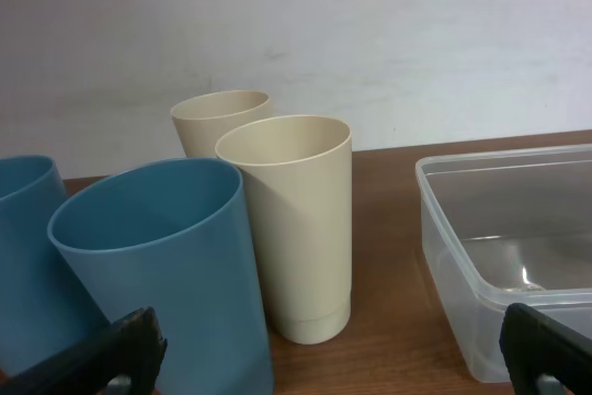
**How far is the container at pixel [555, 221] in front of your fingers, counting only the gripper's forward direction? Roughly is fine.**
10 in.

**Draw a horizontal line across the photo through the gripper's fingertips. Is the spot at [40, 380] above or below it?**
Below.

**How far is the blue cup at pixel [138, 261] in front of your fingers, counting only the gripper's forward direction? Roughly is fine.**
2 in.

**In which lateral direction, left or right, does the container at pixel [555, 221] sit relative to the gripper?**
Right.

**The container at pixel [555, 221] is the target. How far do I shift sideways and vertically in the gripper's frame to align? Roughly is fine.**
Right by 9 in, then down by 5 in.

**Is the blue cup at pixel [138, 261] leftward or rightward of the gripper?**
Left.

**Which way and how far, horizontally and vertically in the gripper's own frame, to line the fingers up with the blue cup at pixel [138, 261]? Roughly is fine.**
Left by 3 in, then down by 1 in.

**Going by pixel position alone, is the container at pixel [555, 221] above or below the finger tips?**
Above.

